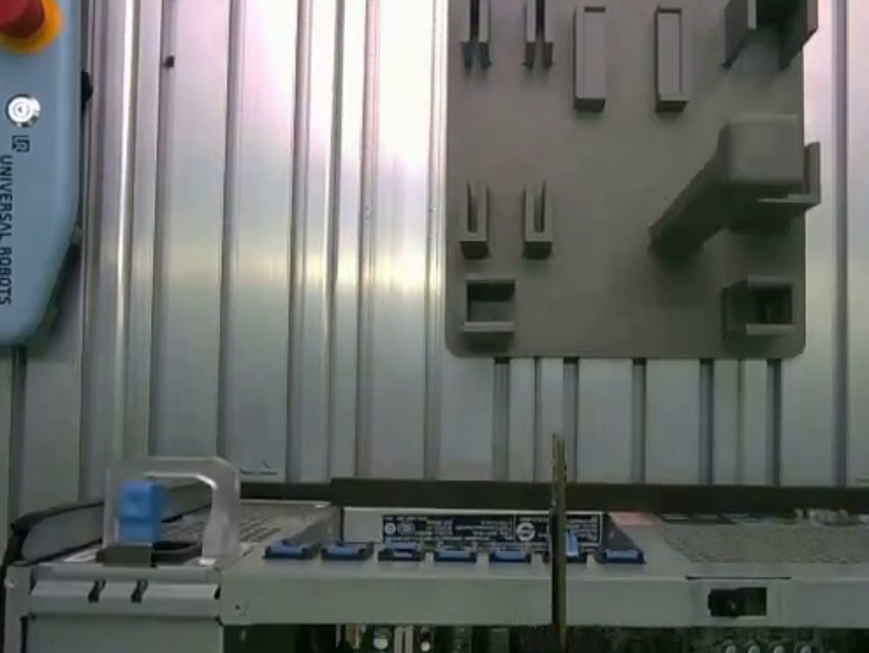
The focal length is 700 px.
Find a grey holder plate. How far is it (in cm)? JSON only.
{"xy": [593, 95], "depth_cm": 38.9}
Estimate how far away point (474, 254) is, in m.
0.391
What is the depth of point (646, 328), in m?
0.399
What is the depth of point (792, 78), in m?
0.405
